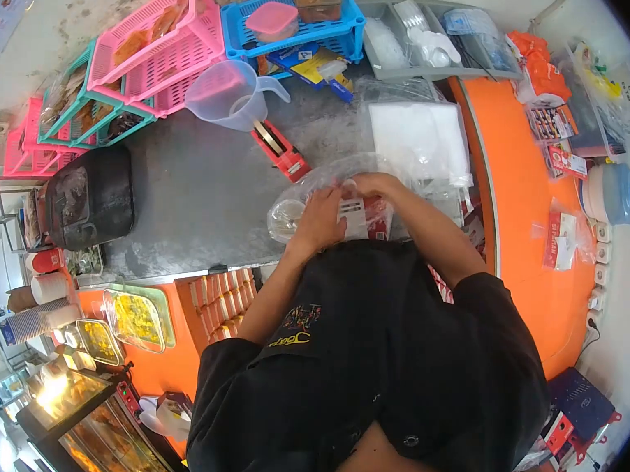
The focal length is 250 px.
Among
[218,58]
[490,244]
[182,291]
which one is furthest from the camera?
[182,291]

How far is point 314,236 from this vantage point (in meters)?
0.423

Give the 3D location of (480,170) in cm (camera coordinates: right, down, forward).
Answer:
(48.3, -18.8, 59.9)

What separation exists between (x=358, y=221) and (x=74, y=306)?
132.8cm

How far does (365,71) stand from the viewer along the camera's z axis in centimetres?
56.0

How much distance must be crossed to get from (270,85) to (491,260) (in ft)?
2.425

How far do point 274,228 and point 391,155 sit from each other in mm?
337

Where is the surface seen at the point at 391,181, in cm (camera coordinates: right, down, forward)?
(14.8, -10.4, 46.1)

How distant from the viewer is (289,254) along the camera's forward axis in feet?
1.383

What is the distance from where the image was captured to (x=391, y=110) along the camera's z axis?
0.572 meters

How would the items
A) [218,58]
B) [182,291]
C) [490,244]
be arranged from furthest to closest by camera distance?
1. [182,291]
2. [490,244]
3. [218,58]

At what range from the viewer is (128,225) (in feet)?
2.247

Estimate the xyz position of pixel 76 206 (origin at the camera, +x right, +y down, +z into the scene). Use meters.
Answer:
(-0.998, -0.133, 0.699)

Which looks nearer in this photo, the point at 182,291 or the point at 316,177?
the point at 316,177

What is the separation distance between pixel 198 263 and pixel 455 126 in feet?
2.640

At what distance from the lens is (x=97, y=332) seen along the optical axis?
0.775 metres

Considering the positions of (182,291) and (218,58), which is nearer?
(218,58)

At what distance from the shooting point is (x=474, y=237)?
902 millimetres

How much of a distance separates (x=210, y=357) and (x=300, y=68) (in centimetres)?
63.9

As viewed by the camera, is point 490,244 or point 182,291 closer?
point 490,244

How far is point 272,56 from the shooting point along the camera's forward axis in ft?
1.769

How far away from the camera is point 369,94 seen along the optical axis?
22.56 inches

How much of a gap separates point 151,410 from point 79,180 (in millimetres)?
1033
